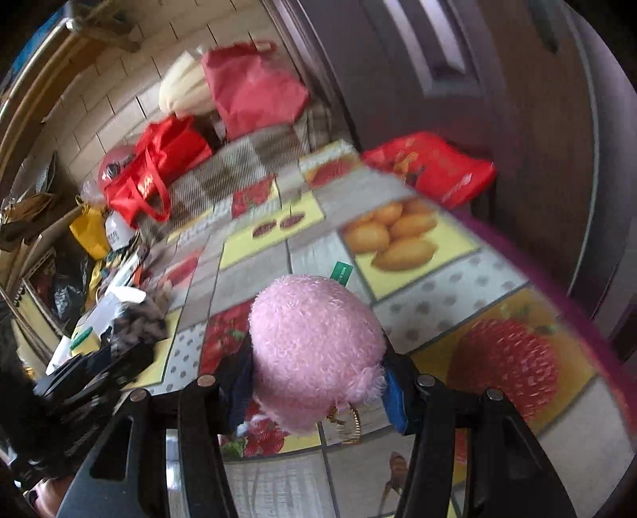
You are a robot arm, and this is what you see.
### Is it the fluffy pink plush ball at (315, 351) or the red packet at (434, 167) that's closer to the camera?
the fluffy pink plush ball

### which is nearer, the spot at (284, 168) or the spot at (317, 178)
the spot at (317, 178)

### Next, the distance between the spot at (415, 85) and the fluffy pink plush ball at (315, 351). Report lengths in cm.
69.5 cm

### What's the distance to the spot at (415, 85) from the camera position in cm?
47.2 cm

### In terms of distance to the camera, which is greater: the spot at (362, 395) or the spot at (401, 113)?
the spot at (401, 113)

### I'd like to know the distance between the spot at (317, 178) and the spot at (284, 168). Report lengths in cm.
12.3 cm

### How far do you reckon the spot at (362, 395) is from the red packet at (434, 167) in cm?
55.7 cm

